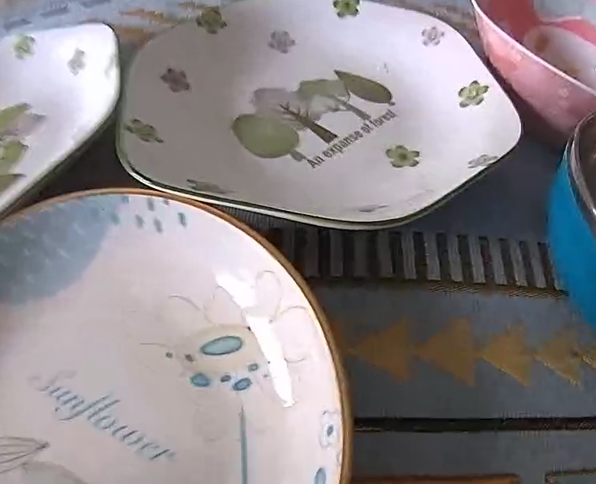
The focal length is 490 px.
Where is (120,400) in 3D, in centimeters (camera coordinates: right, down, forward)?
(-6.8, 5.7, 16.7)

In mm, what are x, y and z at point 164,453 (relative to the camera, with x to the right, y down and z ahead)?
(-48, 74, 156)

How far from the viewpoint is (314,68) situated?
275mm

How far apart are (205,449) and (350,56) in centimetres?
23.3

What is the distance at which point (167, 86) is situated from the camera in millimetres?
248

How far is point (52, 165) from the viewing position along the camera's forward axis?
201 millimetres

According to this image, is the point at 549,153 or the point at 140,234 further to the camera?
the point at 549,153

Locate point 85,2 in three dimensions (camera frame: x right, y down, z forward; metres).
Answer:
(-0.179, -0.231, 0.373)

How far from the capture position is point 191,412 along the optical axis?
6.47 inches

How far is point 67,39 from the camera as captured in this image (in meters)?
0.279

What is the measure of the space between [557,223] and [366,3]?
7.08 inches

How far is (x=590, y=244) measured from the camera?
0.153 meters

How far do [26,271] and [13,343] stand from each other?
3.2 centimetres

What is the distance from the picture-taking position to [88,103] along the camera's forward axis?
25.7cm

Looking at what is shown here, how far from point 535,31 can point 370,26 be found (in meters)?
0.115

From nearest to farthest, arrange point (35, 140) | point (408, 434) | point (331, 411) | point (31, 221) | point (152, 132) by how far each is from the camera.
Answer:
1. point (331, 411)
2. point (408, 434)
3. point (31, 221)
4. point (152, 132)
5. point (35, 140)

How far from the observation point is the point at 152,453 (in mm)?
156

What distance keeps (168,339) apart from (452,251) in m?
0.128

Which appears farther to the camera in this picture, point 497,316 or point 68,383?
point 497,316

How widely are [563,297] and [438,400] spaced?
3.28 inches

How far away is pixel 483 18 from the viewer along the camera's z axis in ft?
0.721

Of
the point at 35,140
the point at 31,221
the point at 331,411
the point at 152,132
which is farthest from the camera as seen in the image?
the point at 35,140

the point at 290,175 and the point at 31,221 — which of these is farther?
the point at 290,175
